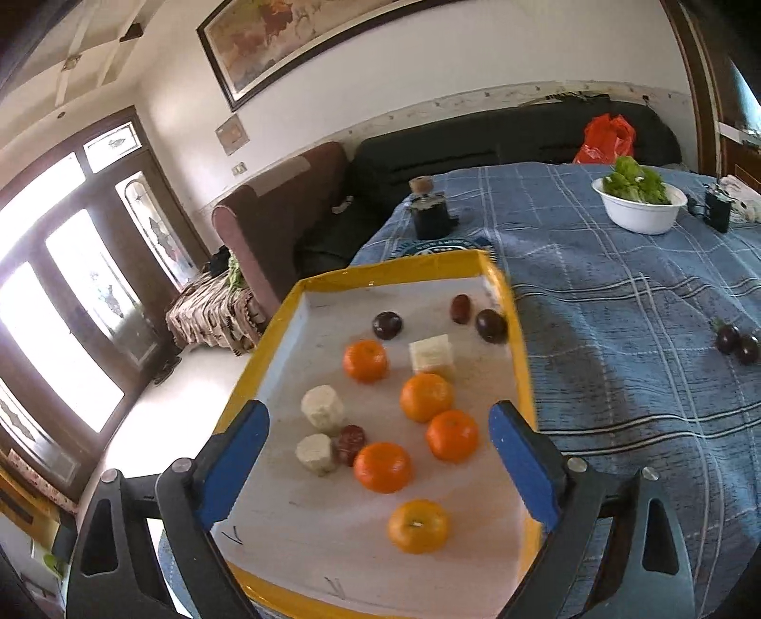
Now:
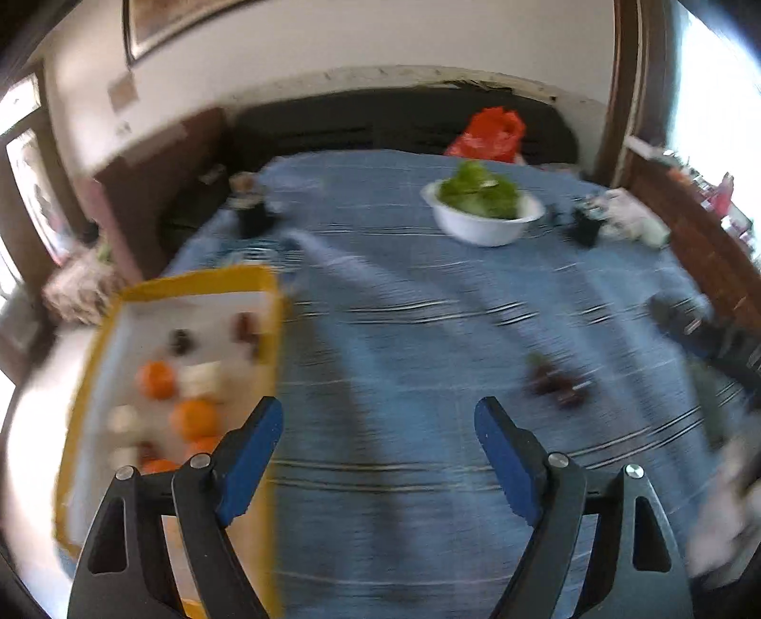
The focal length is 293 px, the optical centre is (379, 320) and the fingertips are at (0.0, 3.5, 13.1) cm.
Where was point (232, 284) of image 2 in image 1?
[439, 269]
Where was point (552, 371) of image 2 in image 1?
[732, 332]
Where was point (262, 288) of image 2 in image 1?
[482, 270]
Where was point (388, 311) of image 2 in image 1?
[594, 290]
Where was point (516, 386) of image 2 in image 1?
[712, 347]
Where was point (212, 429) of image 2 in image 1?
[448, 406]
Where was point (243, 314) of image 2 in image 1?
[460, 295]
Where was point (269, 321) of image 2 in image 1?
[498, 297]
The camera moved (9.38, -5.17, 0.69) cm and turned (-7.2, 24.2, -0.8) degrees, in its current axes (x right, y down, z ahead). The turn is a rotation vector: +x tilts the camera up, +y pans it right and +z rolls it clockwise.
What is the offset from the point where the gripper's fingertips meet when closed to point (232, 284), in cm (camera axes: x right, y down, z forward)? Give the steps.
Same point in image 1: (439, 269)
Lens distortion: too large to triangulate
Depth by eye ≈ 28.5 cm
Right of the camera ≈ -15.8 cm
Down from the camera ≈ -3.9 cm
Offset = (right, down, depth) - fingertips = (-15.8, -3.9, 28.5) - (0.0, 3.5, 13.1) = (-15.8, -7.4, 15.4) cm
Is that point where the fingertips would close? no
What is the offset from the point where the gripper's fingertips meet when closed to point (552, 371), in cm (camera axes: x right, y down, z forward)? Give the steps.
Same point in image 1: (732, 332)
Lens distortion: noticeable, but triangulation still works here
Corrected for the turn = (732, 332) rotated by (7.2, -24.2, 0.8) degrees = (523, 299)
Parallax in y = 299 - 371 = -72 px
Pixels from centre = 299 - 320 = -21 px
Depth = (focal length · move down - pixels from centre · move ahead) / parallax = (293 · (-5.17) - (-21) · 0.69) / (-72) = (-1514.81 - (-14.49)) / (-72) = -1500.32 / (-72) = 20.8 cm
Right of the camera ≈ 14.3 cm
Down from the camera ≈ 4.2 cm
Offset = (right, down, depth) - fingertips = (14.3, 4.2, 20.8) - (0.0, 3.5, 13.1) = (14.3, 0.7, 7.7) cm
Is that point where the fingertips would close? no
